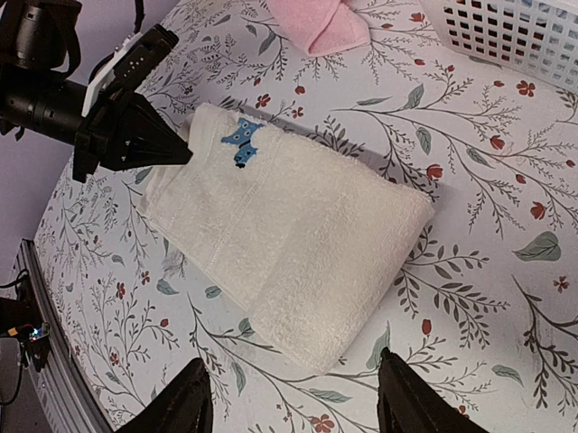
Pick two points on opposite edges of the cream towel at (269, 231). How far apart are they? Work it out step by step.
Actual size ≈ 12.8 cm
Edge pixels: (228, 293), (325, 147)
Apparent size = √((325 − 228)² + (293 − 147)²) = 175 px
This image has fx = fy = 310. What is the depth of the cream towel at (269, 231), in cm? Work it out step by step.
Depth = focal length × actual size / apparent size = 310 × 12.8 / 175 = 22.7 cm
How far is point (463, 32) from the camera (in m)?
0.171
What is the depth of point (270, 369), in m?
0.200
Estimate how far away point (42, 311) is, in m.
0.370
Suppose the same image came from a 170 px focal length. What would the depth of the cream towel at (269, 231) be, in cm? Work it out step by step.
Depth = focal length × actual size / apparent size = 170 × 12.8 / 175 = 12.4 cm
